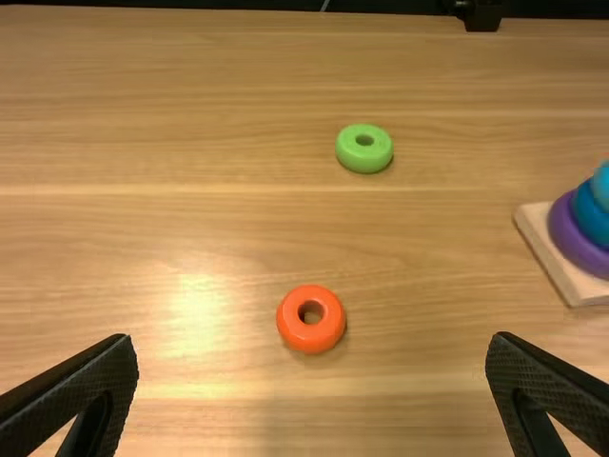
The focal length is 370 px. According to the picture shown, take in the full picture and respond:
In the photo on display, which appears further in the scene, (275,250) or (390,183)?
(390,183)

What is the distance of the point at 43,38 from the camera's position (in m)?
0.461

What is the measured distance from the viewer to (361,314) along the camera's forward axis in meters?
0.253

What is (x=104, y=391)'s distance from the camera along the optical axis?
2.69 inches

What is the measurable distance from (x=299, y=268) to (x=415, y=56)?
0.347 meters

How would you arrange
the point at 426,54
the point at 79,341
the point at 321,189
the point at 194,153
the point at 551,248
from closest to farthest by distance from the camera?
1. the point at 79,341
2. the point at 551,248
3. the point at 321,189
4. the point at 194,153
5. the point at 426,54

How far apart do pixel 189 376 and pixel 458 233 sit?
22.3cm

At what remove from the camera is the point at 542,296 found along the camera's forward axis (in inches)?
10.49

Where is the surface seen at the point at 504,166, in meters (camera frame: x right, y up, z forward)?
(0.187, 0.057, 0.350)

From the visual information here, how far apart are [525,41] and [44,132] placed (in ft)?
1.965

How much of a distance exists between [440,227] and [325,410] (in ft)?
0.553

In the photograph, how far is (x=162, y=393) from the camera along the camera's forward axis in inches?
8.54

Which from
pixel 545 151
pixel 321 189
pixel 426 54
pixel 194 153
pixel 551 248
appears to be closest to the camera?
pixel 551 248

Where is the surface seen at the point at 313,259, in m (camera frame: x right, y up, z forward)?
(0.004, -0.024, 0.279)

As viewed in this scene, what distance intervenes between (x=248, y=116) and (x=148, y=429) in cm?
28.8

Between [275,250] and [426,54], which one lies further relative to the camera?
[426,54]

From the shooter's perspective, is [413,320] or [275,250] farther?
[275,250]

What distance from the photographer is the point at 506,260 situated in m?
0.285

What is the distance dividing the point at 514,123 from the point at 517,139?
0.092ft

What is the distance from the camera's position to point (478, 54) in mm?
481

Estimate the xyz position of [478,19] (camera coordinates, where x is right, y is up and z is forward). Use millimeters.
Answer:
(236, 287, 509)

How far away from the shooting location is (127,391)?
0.077 metres

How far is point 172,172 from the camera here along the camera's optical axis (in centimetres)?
32.8
